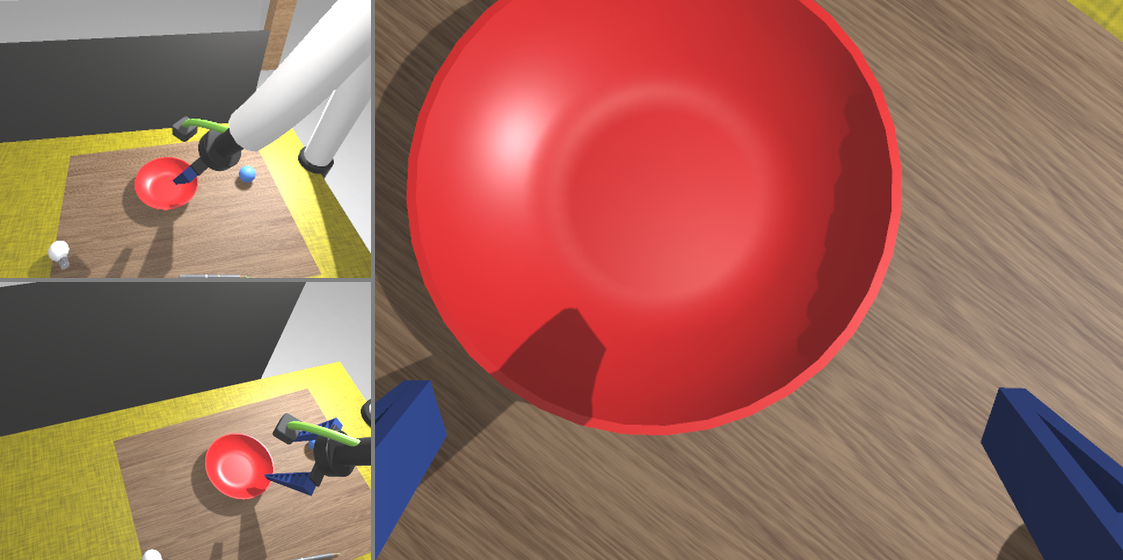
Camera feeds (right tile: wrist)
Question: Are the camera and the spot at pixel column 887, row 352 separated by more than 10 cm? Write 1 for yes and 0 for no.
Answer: 1

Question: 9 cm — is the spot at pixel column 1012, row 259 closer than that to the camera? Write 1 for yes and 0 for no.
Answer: 0

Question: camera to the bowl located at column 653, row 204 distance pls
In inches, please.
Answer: About 7.7 in.

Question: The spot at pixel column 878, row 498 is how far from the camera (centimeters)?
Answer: About 20.1 cm.

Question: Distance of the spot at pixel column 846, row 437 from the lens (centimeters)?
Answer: About 20.1 cm.

